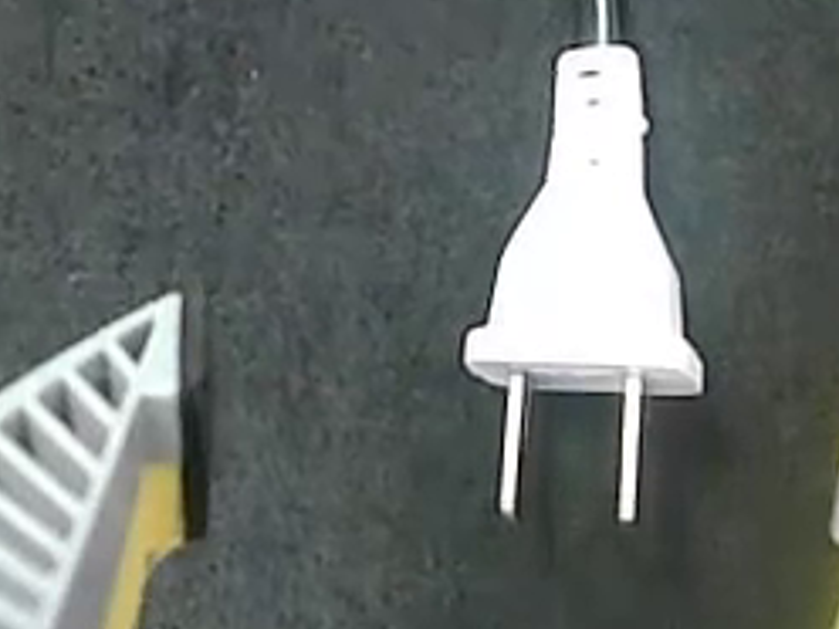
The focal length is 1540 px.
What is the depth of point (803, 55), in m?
0.182
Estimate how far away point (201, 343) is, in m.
0.176
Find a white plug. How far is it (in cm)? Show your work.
Position in the image: (590, 285)
Opposite edges: (491, 308), (673, 270)
Size in pixels = √((673 - 491)² + (308 - 270)²) = 186 px
Real size ≈ 2.0 cm
Depth = focal length × real size / size in pixels = 1540 × 2.0 / 186 = 16.6 cm
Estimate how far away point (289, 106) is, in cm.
18.5
